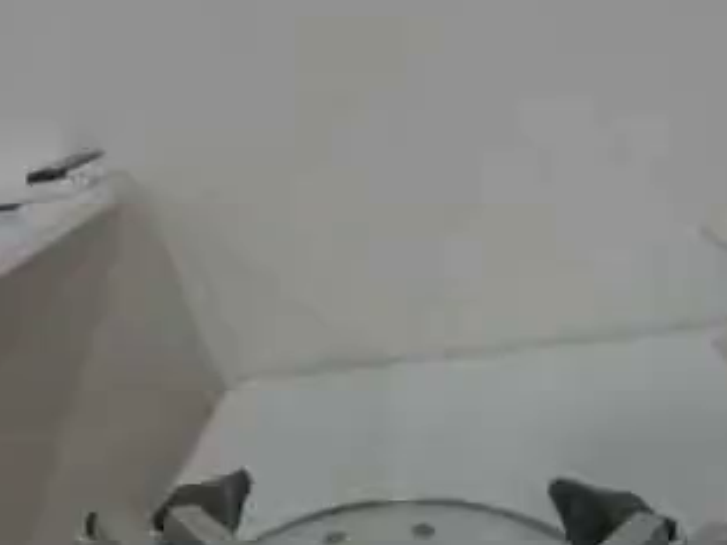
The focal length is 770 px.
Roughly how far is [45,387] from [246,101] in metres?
0.35

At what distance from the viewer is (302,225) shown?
2.267 feet

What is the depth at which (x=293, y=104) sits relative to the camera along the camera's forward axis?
660mm

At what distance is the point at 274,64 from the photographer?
0.65 meters

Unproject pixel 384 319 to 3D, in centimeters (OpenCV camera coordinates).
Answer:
(1.9, 4.3, 70.7)

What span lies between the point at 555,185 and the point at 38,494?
24.04 inches

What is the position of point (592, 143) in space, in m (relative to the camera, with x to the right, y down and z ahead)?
(0.190, -0.106, 0.642)

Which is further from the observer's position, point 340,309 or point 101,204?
point 340,309

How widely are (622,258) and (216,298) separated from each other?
36.7 centimetres

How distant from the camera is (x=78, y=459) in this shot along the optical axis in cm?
78.9

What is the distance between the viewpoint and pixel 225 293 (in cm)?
71.9

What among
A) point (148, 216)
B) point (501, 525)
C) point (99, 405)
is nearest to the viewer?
point (501, 525)

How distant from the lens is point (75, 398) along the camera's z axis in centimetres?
76.8

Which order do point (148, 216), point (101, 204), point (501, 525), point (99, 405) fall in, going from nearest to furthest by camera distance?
1. point (501, 525)
2. point (101, 204)
3. point (148, 216)
4. point (99, 405)

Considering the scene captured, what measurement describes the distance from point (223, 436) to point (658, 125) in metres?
0.44

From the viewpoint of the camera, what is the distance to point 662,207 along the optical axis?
2.129 ft

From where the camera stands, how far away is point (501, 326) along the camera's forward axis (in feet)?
2.28

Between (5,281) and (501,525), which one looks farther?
(5,281)

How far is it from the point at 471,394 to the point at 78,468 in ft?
1.41

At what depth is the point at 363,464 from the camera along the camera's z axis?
56.0 cm

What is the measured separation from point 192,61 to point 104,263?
0.20m

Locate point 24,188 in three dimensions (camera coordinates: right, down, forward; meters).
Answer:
(-0.263, -0.065, 0.598)

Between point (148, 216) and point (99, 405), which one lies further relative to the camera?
point (99, 405)
